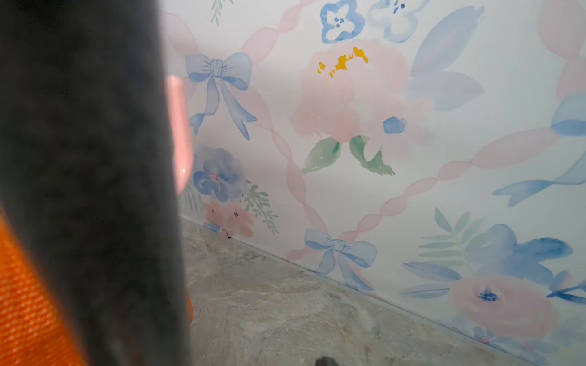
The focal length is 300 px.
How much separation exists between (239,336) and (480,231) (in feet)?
1.44

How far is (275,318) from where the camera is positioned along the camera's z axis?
58.5 centimetres

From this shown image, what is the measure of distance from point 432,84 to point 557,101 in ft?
0.44

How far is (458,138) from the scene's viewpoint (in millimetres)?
508

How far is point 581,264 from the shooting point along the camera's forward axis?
531 mm

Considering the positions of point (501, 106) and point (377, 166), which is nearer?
point (501, 106)

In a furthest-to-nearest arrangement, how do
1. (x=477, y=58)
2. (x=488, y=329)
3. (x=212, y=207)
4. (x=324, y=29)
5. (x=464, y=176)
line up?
(x=212, y=207), (x=488, y=329), (x=464, y=176), (x=324, y=29), (x=477, y=58)

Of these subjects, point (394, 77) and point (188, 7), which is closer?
point (394, 77)

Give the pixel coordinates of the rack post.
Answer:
(48, 165)

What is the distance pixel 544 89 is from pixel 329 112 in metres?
0.26

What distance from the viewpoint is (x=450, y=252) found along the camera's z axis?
59.1 cm

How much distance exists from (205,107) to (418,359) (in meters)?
0.60

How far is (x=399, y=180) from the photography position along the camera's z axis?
0.56 metres

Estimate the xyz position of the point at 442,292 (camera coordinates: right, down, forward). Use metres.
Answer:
(0.270, 0.194, 0.631)

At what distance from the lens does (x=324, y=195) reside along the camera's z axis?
622 mm

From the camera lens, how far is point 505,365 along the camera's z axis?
0.60 m

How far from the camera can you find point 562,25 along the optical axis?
0.42 metres

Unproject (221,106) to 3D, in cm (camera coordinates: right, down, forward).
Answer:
(-15.1, -14.6, 60.7)
